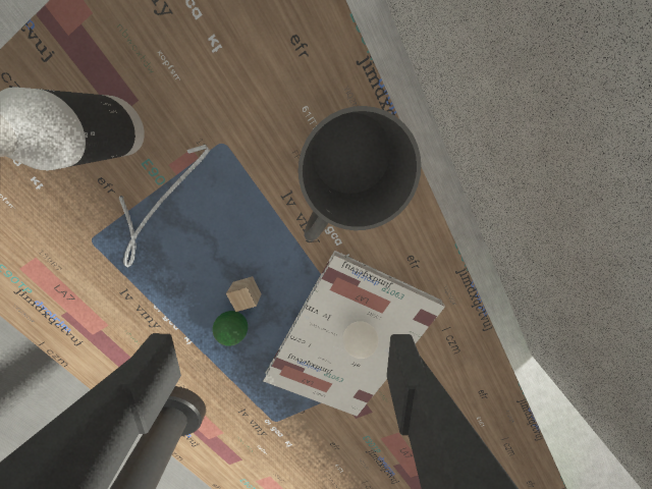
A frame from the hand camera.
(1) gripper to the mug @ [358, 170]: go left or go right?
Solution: I'd say right.
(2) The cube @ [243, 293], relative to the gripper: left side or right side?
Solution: Left, I think.
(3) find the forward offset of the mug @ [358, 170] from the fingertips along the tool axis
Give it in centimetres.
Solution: Close to 24.6 cm.
